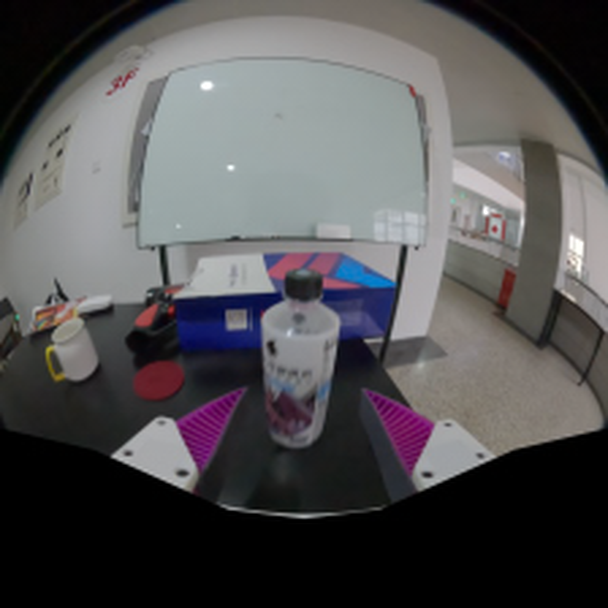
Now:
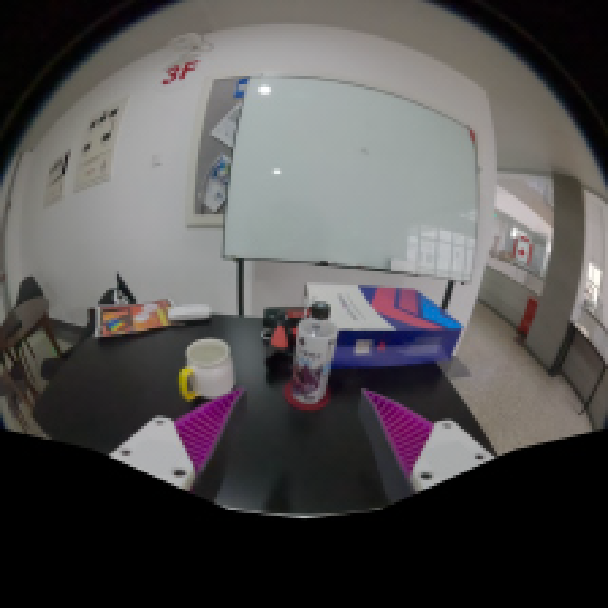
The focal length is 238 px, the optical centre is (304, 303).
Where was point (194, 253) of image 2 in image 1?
[130, 253]
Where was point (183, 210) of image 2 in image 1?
[118, 210]
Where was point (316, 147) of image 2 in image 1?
[225, 121]
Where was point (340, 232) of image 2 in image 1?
[254, 202]
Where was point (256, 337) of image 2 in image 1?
hidden
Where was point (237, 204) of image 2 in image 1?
[151, 193]
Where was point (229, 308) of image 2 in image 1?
hidden
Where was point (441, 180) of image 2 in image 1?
[373, 135]
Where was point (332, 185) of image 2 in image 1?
[242, 155]
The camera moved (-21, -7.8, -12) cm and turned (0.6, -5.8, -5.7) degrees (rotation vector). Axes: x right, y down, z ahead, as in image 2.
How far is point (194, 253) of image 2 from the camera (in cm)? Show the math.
In image 1: (130, 253)
Lens distortion: too large to triangulate
Estimated depth ≈ 134.2 cm
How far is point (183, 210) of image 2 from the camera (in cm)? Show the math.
In image 1: (118, 210)
Lens distortion: too large to triangulate
Estimated depth ≈ 122.9 cm
